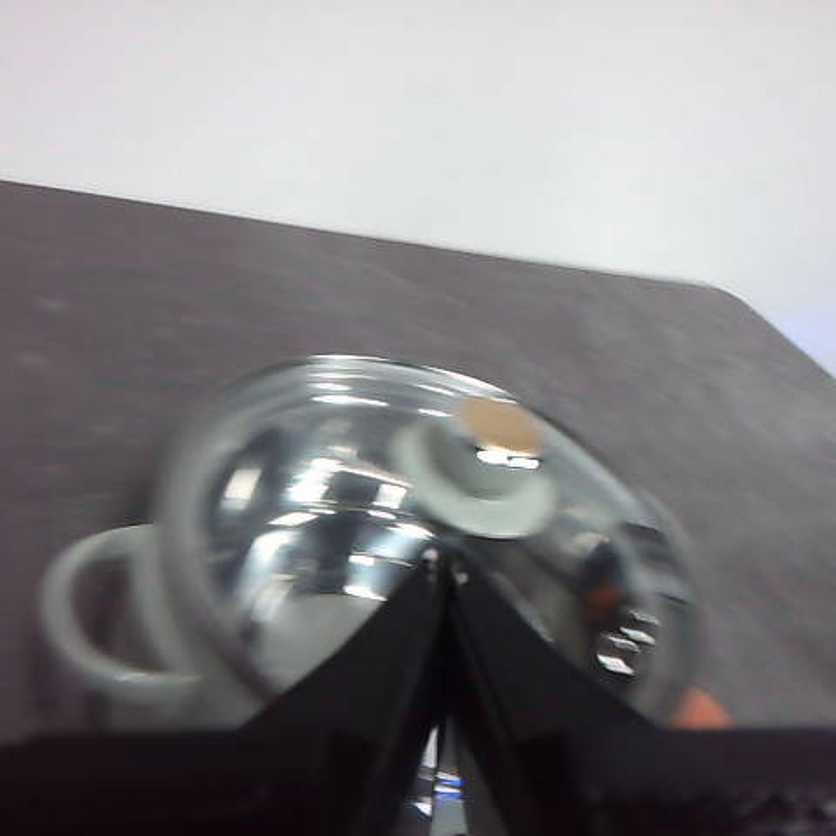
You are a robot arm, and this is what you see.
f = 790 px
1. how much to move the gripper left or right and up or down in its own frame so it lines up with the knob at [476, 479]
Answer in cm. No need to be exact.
right: 1 centimetre, then down: 6 centimetres
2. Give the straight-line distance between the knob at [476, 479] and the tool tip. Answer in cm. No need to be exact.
approximately 18 centimetres
